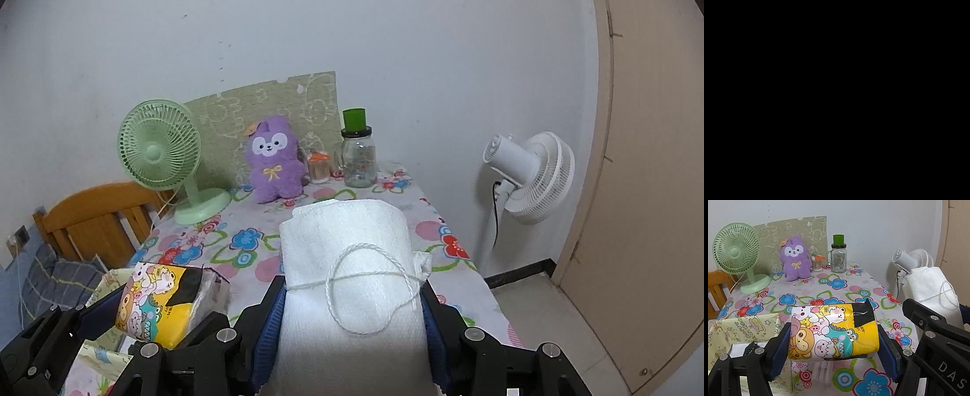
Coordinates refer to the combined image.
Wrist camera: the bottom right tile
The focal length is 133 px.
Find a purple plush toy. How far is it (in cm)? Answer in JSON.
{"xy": [794, 260], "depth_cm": 59.2}
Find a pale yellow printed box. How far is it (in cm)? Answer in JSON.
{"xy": [723, 333], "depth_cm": 25.2}
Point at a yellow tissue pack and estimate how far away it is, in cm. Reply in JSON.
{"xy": [833, 331], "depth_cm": 9.9}
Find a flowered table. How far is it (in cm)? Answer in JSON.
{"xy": [838, 284], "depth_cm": 57.5}
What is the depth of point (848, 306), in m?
0.116
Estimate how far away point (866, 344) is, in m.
0.091
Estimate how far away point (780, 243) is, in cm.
64.0
